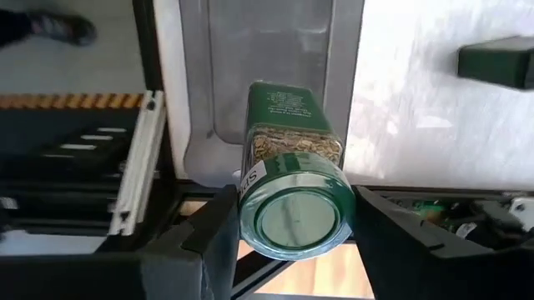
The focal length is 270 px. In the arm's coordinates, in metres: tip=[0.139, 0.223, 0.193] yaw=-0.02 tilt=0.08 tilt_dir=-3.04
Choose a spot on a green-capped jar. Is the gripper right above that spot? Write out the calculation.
Green-capped jar: at (294, 200)
Spot straight below the gripper: (296, 197)
Offset right in the picture ~ -0.001 m
Offset up in the picture ~ 0.008 m
Picture right, in the arm's axes = (cos(yaw), sin(yaw)) = (cos(-0.02), sin(-0.02)) = (1.000, -0.020)
Picture up, in the arm's axes = (-sin(yaw), cos(yaw)) = (0.020, 1.000)
Move = offset right * picture right + offset up * picture up = -0.001 * (1.000, -0.020) + 0.008 * (0.020, 1.000) = (-0.001, 0.008) m
Goal = tip + move = (0.139, 0.223) + (-0.001, 0.008) = (0.138, 0.231) m
Length of the move = sqrt((-0.001)**2 + 0.008**2) = 0.008 m
Lined up (within 0.02 m)? 0.008 < 0.02, so yes
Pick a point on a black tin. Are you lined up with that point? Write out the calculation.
Black tin: at (501, 60)
Spot straight below the gripper: (296, 197)
Offset right in the picture ~ 0.164 m
Offset up in the picture ~ 0.048 m
Picture right, in the arm's axes = (cos(yaw), sin(yaw)) = (cos(-0.02), sin(-0.02)) = (1.000, -0.020)
Picture up, in the arm's axes = (-sin(yaw), cos(yaw)) = (0.020, 1.000)
Move = offset right * picture right + offset up * picture up = 0.164 * (1.000, -0.020) + 0.048 * (0.020, 1.000) = (0.165, 0.045) m
Goal = tip + move = (0.139, 0.223) + (0.165, 0.045) = (0.304, 0.268) m
Length of the move = sqrt(0.165**2 + 0.045**2) = 0.171 m
Lined up (within 0.02 m)? 0.171 >= 0.02, so no
